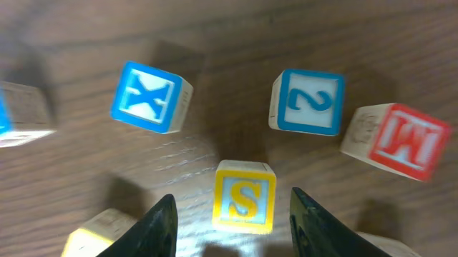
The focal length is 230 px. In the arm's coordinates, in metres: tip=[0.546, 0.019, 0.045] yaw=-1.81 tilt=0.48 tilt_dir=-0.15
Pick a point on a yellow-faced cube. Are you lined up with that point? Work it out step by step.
Yellow-faced cube: at (245, 181)
Where the gripper would land: (227, 201)
Error right in the image: about 0.009 m
Error up in the image: about 0.009 m
Image right, in the arm's axes = (cos(yaw), sin(yaw)) = (cos(-1.81), sin(-1.81)) = (-0.237, -0.972)
Image up, in the arm's axes = (-sin(yaw), cos(yaw)) = (0.972, -0.237)
Move = error right * image right + error up * image up = 0.009 * (-0.237, -0.972) + 0.009 * (0.972, -0.237) = (0.007, -0.011) m
Goal = tip + move = (0.546, 0.019) + (0.007, -0.011) = (0.553, 0.008) m
Length of the move = sqrt(0.007^2 + (-0.011)^2) = 0.013 m
Lined up (within 0.02 m)? 0.013 < 0.02, so yes
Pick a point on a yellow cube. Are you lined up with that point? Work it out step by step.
Yellow cube: at (102, 230)
Where the gripper would land: (227, 201)
Error right in the image: about -0.067 m
Error up in the image: about -0.020 m
Image right, in the arm's axes = (cos(yaw), sin(yaw)) = (cos(-1.81), sin(-1.81)) = (-0.237, -0.972)
Image up, in the arm's axes = (-sin(yaw), cos(yaw)) = (0.972, -0.237)
Move = error right * image right + error up * image up = -0.067 * (-0.237, -0.972) + (-0.020) * (0.972, -0.237) = (-0.004, 0.070) m
Goal = tip + move = (0.546, 0.019) + (-0.004, 0.070) = (0.542, 0.089) m
Length of the move = sqrt((-0.004)^2 + 0.070^2) = 0.070 m
Lined up (within 0.02 m)? 0.070 >= 0.02, so no
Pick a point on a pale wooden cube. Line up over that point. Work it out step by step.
Pale wooden cube: at (26, 124)
Where the gripper would land: (227, 201)
Error right in the image: about -0.115 m
Error up in the image: about 0.037 m
Image right, in the arm's axes = (cos(yaw), sin(yaw)) = (cos(-1.81), sin(-1.81)) = (-0.237, -0.972)
Image up, in the arm's axes = (-sin(yaw), cos(yaw)) = (0.972, -0.237)
Move = error right * image right + error up * image up = -0.115 * (-0.237, -0.972) + 0.037 * (0.972, -0.237) = (0.063, 0.103) m
Goal = tip + move = (0.546, 0.019) + (0.063, 0.103) = (0.609, 0.122) m
Length of the move = sqrt(0.063^2 + 0.103^2) = 0.121 m
Lined up already (within 0.02 m)? 0.121 >= 0.02, so no
